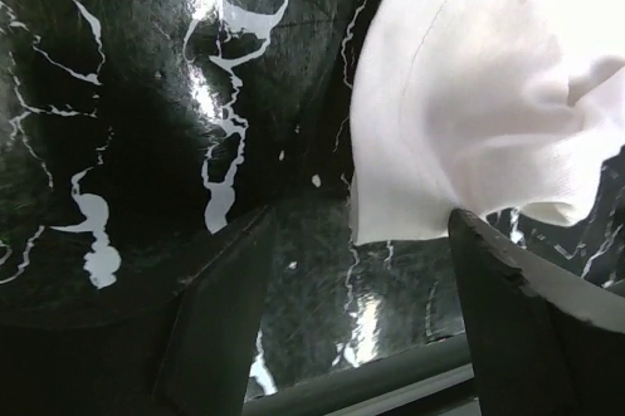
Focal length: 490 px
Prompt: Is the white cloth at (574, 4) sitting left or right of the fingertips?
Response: right

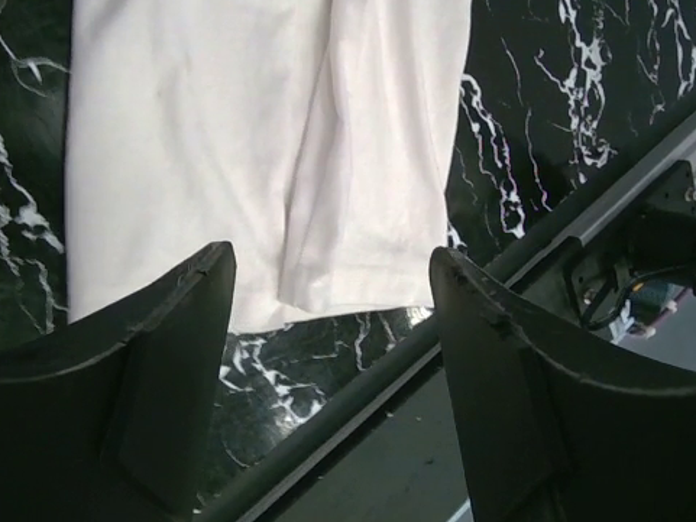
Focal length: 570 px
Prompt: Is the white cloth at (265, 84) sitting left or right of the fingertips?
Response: left

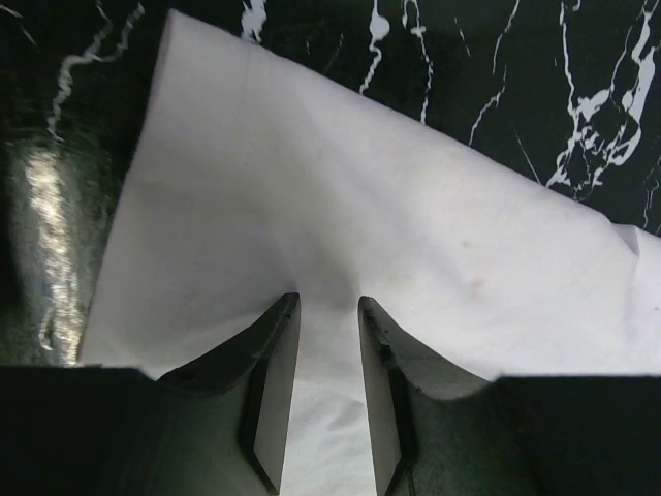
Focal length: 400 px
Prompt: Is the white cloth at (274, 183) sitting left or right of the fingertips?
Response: left

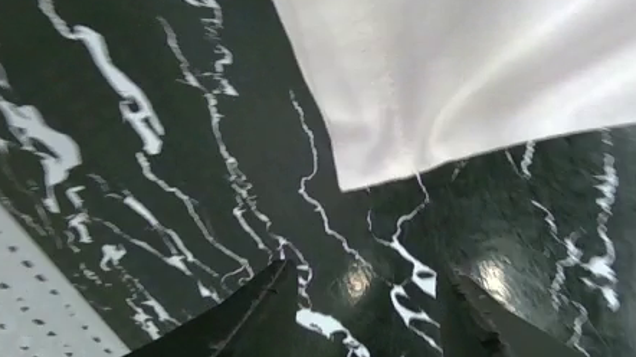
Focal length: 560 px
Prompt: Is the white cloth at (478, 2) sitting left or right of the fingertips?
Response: right

